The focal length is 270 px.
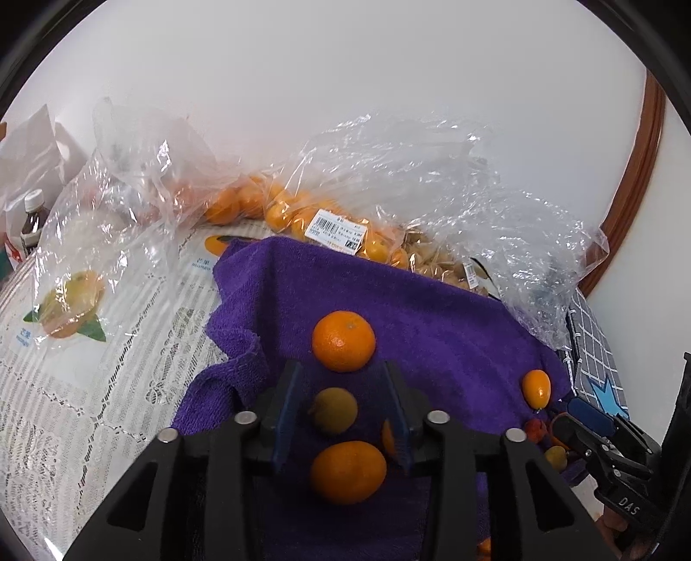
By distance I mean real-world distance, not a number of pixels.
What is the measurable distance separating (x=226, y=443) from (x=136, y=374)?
0.316ft

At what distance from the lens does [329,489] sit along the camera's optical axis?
9.2 cm

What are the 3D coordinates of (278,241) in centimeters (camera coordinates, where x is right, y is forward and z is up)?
(-4.8, 19.7, 4.5)

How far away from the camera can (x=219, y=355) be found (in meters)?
0.150

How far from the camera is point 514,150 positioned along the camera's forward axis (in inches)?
12.53

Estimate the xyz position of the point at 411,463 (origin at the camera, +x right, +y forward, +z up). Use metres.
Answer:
(0.021, 0.067, -0.049)

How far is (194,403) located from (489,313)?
283mm

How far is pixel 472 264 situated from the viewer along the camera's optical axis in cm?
28.8

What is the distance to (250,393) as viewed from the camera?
0.350ft

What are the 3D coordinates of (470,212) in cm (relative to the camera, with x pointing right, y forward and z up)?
(16.6, 29.8, 11.2)

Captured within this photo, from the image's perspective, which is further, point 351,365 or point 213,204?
point 213,204

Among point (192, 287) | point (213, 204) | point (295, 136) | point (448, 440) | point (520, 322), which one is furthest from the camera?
point (295, 136)

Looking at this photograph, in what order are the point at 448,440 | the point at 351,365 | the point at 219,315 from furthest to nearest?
the point at 351,365 > the point at 219,315 > the point at 448,440

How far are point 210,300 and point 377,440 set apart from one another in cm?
14.9

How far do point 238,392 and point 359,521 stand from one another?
9.0cm

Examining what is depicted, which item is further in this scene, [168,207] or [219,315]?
[168,207]

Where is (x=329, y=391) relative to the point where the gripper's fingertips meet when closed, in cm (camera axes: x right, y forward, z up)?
(-0.6, 0.2, -1.3)

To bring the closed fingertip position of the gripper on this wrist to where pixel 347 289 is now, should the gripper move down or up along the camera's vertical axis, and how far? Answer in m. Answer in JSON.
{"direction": "up", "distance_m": 0.043}

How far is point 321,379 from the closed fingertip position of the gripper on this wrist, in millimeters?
35

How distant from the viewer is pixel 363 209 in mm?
291

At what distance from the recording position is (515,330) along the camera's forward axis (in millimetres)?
260

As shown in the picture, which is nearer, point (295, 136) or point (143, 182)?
point (143, 182)

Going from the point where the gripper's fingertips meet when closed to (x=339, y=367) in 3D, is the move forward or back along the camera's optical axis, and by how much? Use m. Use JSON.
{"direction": "forward", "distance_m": 0.030}

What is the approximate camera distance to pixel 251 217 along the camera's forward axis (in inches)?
11.05

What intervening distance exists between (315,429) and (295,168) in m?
0.262

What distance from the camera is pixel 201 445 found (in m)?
0.069

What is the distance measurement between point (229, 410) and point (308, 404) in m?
0.057
